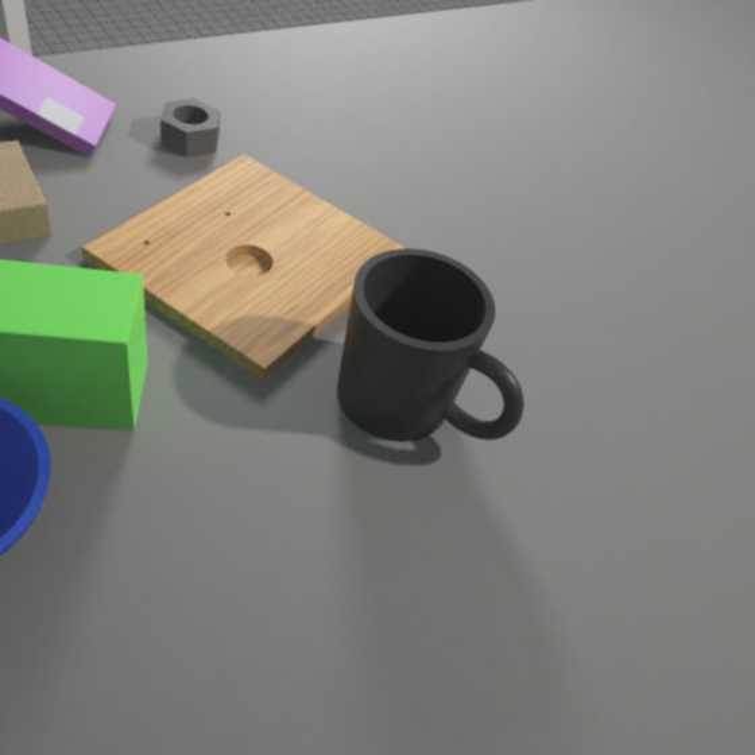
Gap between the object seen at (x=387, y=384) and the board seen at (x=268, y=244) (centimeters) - 2.7 cm
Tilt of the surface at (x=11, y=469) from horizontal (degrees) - 50°
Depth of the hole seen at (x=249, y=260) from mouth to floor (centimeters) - 0.7 cm
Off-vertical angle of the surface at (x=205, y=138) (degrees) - 0°
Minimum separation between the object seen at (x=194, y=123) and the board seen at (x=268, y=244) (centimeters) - 2.3 cm
